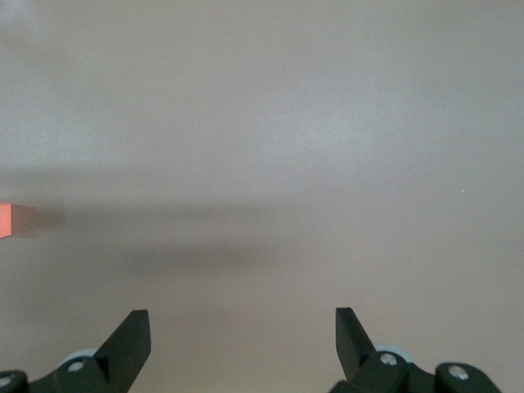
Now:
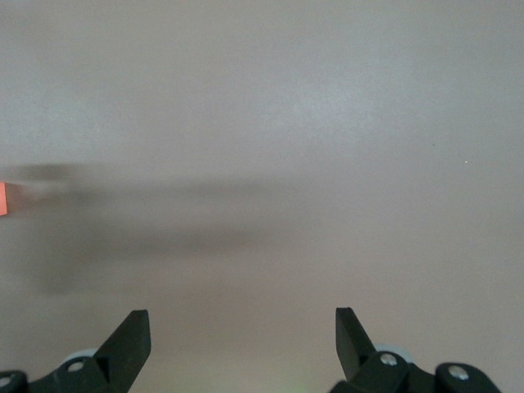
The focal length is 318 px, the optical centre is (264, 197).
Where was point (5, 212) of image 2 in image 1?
[9, 233]
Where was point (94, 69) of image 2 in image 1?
[105, 97]
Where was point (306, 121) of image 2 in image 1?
[308, 150]
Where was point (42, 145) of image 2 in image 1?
[51, 168]
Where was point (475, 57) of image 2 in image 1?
[468, 92]
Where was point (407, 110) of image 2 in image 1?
[405, 141]
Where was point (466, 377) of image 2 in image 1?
on the gripper
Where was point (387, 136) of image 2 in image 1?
[386, 165]
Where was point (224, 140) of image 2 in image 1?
[228, 166]
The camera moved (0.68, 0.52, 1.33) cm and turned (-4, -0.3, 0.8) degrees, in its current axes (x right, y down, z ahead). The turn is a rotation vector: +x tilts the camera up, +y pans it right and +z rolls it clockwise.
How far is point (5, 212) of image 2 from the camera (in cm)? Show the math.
Same point in image 1: (9, 233)
Lens distortion: small
Corrected for the turn = (9, 233) rotated by (4, 0.3, -0.8) degrees = (14, 214)
Disparity in x = 14 − 5 = 9 px, too small to triangulate
Depth by eye ≈ 61.3 cm
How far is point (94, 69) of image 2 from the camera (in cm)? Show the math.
Same point in image 1: (105, 97)
Lens distortion: small
Corrected for the turn = (105, 97) rotated by (4, 0.3, -0.8) degrees = (102, 75)
Disparity in x = 102 − 94 = 8 px, too small to triangulate
Depth by eye ≈ 56.5 cm
